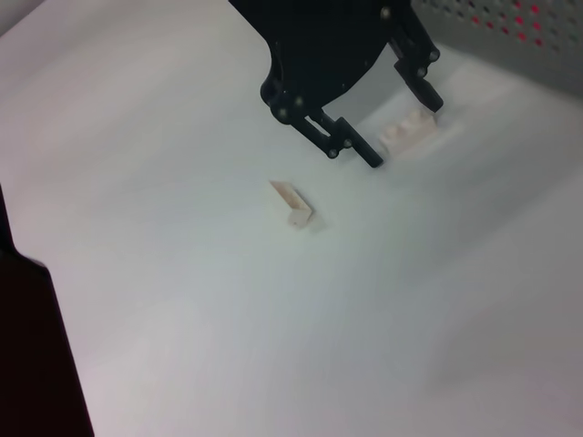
From the surface at column 89, row 93, how far is the small white block at pixel column 407, row 134? Tell me briefly.
Best guess: 34.4cm.

Out of the surface at column 89, row 93 and the small white block at pixel column 407, row 134, which one is the farther away? Tell me briefly.
Looks like the surface at column 89, row 93.

Depth to the surface at column 201, row 177, please. Answer in a sentence.
I'd say 39.6cm.

Which of the surface at column 551, row 321 and the surface at column 121, row 182 is at the greater distance from the camera? Answer in a sentence.
The surface at column 121, row 182 sits farther back.

Estimate the distance from the camera to the surface at column 569, row 263. Tell me briefly.
Roughly 25.2cm from the viewpoint.

The surface at column 569, row 263 to the surface at column 551, row 321, how far? Tell me briefly.
Just about 2.9cm.

If you measured straight from the surface at column 121, row 182 to the surface at column 393, row 362 with a ruler, what would you get? Tell me briefly.
Looks like 27.0cm.

